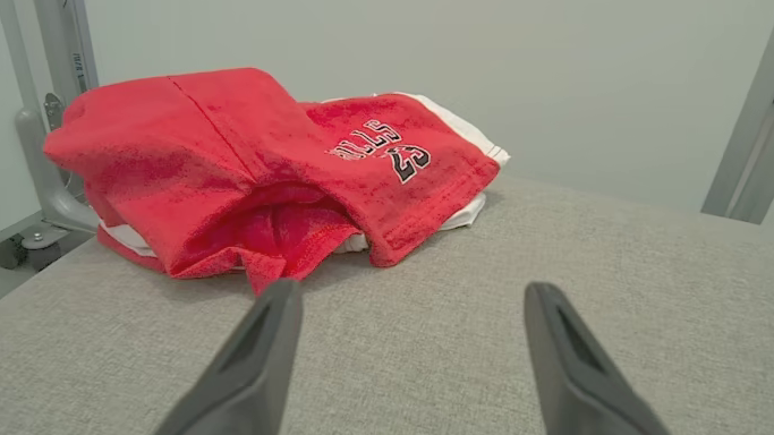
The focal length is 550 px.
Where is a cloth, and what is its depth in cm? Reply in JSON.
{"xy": [243, 177], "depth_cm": 29.6}
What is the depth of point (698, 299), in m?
0.333
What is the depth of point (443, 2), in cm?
72.4
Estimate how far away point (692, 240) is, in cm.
40.5
